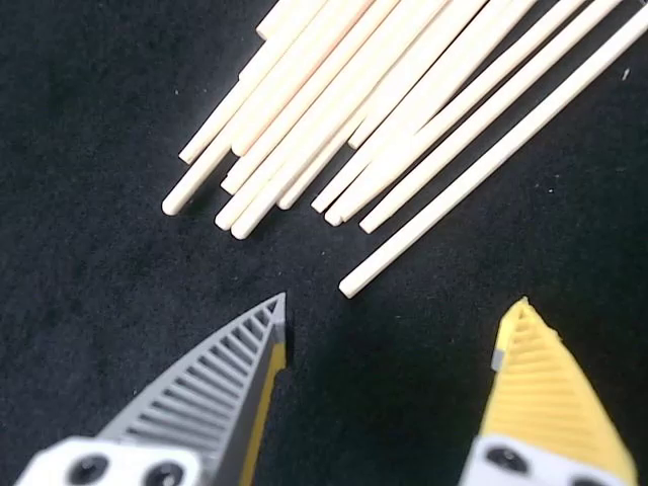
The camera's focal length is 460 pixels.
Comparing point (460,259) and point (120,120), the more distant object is point (120,120).
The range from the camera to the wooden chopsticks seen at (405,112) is 14.7 cm.
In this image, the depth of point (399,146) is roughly 14.6 cm.
